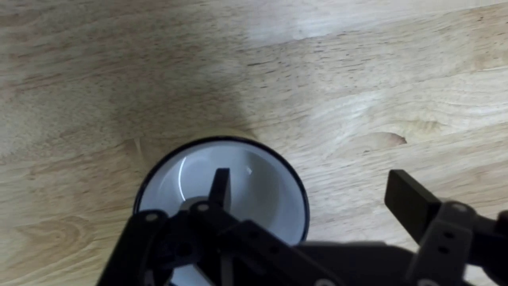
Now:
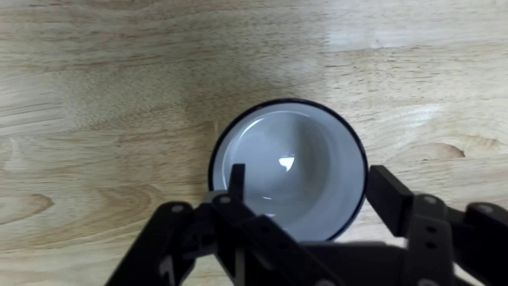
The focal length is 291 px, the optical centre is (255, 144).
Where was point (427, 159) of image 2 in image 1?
[368, 150]
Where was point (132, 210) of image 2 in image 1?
[60, 245]
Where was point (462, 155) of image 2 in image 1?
[404, 142]
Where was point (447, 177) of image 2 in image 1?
[391, 166]
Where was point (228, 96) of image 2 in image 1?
[146, 110]
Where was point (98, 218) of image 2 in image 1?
[23, 258]
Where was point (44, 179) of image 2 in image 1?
out of view
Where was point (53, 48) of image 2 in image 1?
out of view
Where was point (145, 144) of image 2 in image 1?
[62, 173]
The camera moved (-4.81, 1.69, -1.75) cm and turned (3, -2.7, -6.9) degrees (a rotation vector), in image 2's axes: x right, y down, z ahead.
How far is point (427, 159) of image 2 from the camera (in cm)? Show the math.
In image 1: (368, 150)
Lens distortion: small
Corrected for the turn = (368, 150) rotated by (-3, 2.7, 6.9) degrees = (382, 180)
Parallax in x = 382 - 427 = -45 px
Pixels from centre = 382 - 255 = 127 px
Depth = (focal length * move right - pixels from centre * move ahead) / parallax = (291 * (-4.81) - 127 * (-1.75)) / (-45) = (-1399.71 - (-222.25)) / (-45) = -1177.46 / (-45) = 26.2 cm
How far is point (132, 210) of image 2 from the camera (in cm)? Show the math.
In image 1: (60, 245)
Lens distortion: small
Corrected for the turn = (60, 245) rotated by (-3, 2.7, 6.9) degrees = (65, 236)
Parallax in x = 65 - 132 = -67 px
Pixels from centre = 65 - 255 = -190 px
Depth = (focal length * move right - pixels from centre * move ahead) / parallax = (291 * (-4.81) - (-190) * (-1.75)) / (-67) = (-1399.71 - 332.5) / (-67) = -1732.21 / (-67) = 25.9 cm
